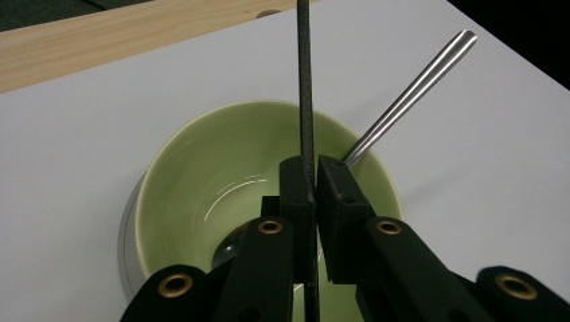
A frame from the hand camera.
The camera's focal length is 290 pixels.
**Please report the distance between the lens and pixel (x=16, y=97).
[A] 21.0 cm
[B] 34.1 cm**
[A]

**i need the depth for the thin dark utensil at (x=305, y=99)
[A] 19.9 cm
[B] 6.2 cm
[C] 3.5 cm
[D] 11.1 cm**
[D]

**Which of these is closer to the viewer: pixel (x=385, y=286) or the green bowl at (x=200, y=175)?
[A] pixel (x=385, y=286)
[B] the green bowl at (x=200, y=175)**
[A]

**What's the depth to pixel (x=51, y=191)?
[A] 18.3 cm
[B] 36.8 cm
[C] 12.9 cm
[D] 26.0 cm**
[A]

**From this vantage point, how far off is pixel (x=527, y=157)?
[A] 28.1 cm
[B] 54.8 cm**
[A]

**In this picture, how far from the camera is pixel (x=390, y=87)?
[A] 28.8 cm
[B] 17.6 cm**
[A]

